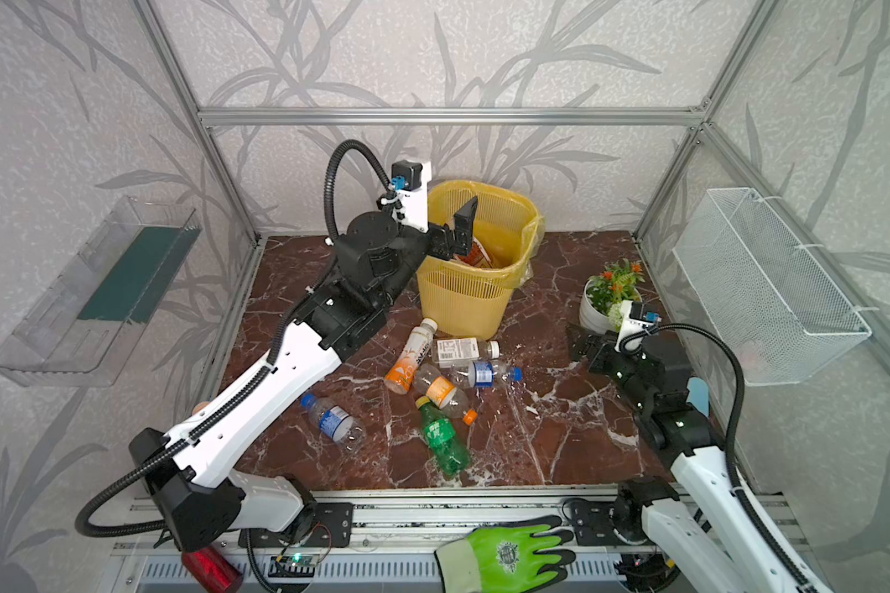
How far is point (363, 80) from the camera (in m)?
0.916
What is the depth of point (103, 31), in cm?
71.3
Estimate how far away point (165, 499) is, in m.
0.374
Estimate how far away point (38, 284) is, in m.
0.597
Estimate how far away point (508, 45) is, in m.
0.865
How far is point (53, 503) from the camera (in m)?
0.620
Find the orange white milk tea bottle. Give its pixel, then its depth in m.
(398, 379), 0.877 m
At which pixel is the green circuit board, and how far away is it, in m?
(303, 562), 0.710 m
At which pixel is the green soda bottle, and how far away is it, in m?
(454, 460), 0.773 m
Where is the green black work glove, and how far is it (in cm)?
(510, 559), 70.4 cm
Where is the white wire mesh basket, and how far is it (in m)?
(790, 331), 0.621 m
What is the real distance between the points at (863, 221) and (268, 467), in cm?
112.5
